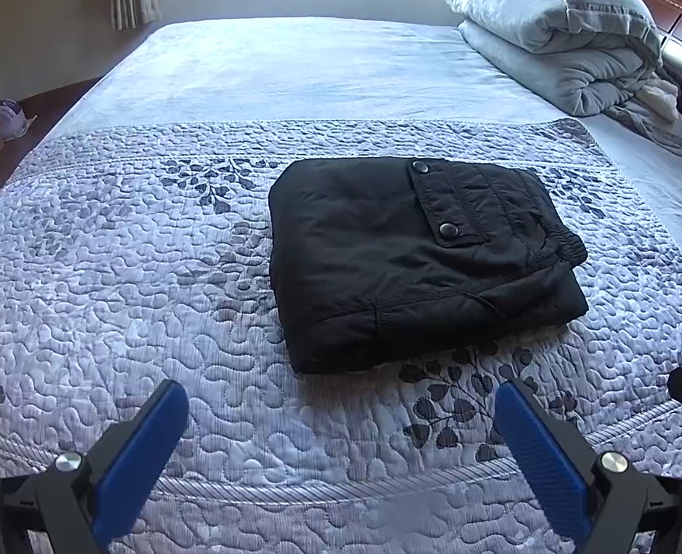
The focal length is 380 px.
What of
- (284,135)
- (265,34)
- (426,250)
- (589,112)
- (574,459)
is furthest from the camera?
(265,34)

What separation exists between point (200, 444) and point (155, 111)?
26.13 inches

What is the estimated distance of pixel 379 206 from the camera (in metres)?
0.345

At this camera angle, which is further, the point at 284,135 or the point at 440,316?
the point at 284,135

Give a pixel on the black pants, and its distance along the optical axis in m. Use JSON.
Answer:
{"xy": [420, 255], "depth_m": 0.314}

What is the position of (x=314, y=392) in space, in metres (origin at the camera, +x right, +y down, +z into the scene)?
(-0.022, 0.097, 0.307)

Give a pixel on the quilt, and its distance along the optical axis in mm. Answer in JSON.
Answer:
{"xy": [93, 270], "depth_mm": 373}

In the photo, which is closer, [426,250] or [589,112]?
[426,250]

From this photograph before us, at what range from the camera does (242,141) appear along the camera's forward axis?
57.9 cm

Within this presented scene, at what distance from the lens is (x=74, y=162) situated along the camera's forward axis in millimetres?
526

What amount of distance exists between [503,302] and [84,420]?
0.380 meters

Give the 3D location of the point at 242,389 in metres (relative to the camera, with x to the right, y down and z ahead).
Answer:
(-0.083, 0.095, 0.303)

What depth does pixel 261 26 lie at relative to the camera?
1060 millimetres

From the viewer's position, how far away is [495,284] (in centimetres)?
30.5

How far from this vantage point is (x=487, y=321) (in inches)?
11.67

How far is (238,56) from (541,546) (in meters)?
1.119

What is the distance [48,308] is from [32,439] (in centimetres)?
15.4

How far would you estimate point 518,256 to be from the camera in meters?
0.317

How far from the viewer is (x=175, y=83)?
744mm
